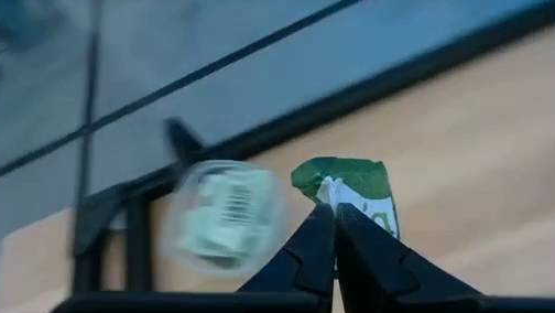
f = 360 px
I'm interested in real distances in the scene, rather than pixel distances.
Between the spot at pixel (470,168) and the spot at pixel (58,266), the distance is 16 inches.
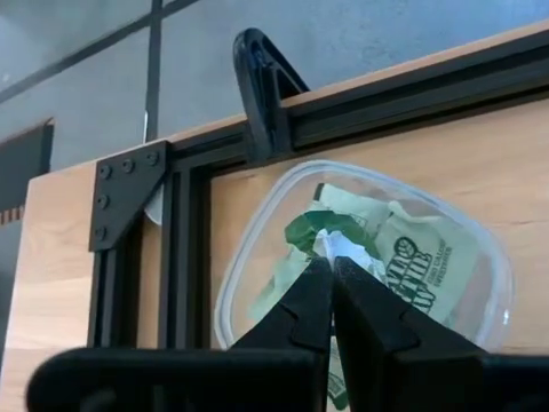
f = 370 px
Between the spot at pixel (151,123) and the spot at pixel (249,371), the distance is 61 inches.
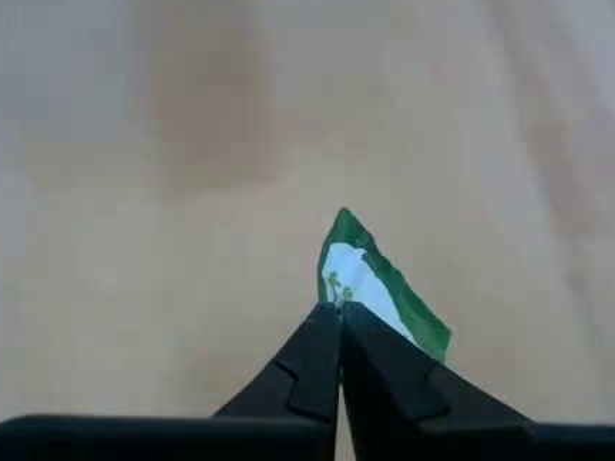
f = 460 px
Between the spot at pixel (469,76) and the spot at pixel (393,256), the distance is 3 inches.
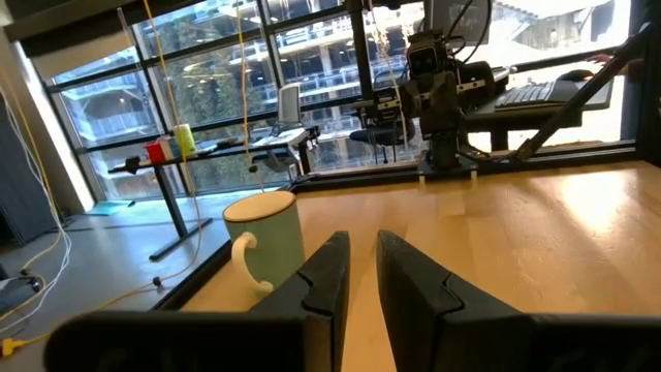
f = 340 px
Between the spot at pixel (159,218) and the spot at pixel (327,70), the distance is 97 inches.
